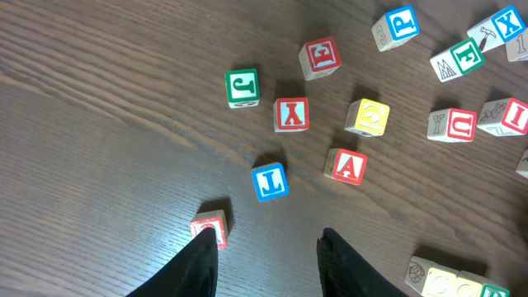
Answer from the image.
Taking the green-lettered block at pixel (241, 78) as the fixed target, in which direction, right or left, must the yellow block at pixel (373, 112) travel within the frame?
=> left
If the gripper has to avoid the green-lettered block at pixel (241, 78), which way should it move vertically in the image, up or down?
=> down
